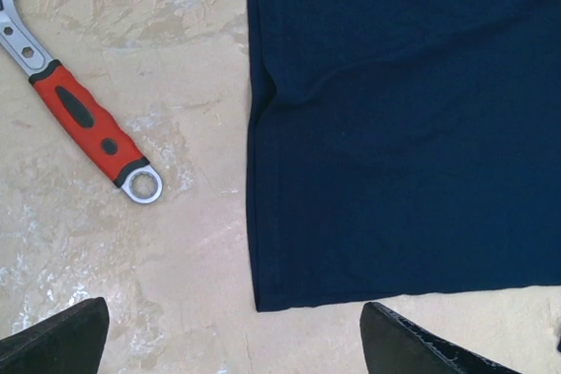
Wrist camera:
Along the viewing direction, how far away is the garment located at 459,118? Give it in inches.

16

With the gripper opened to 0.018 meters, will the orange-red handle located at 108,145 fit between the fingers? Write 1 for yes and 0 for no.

0

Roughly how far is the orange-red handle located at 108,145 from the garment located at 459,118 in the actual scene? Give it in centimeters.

33

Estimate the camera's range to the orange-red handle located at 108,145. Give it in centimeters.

34

